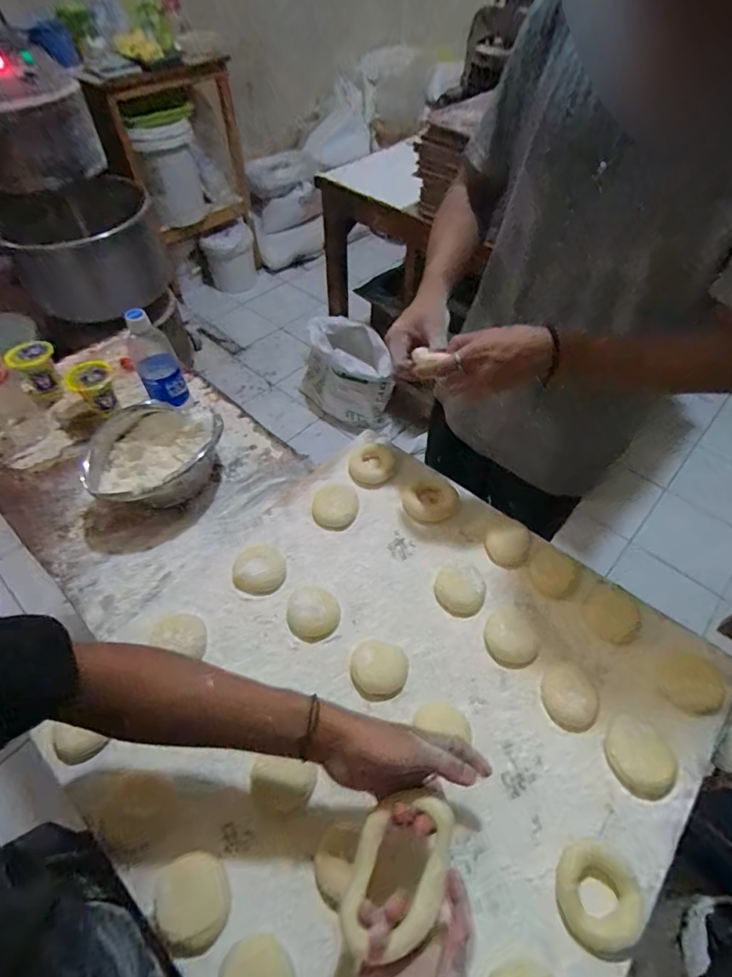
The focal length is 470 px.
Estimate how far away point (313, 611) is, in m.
0.559
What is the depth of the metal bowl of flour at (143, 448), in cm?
72.4
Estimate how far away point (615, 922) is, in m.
0.403
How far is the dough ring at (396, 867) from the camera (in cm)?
36.3
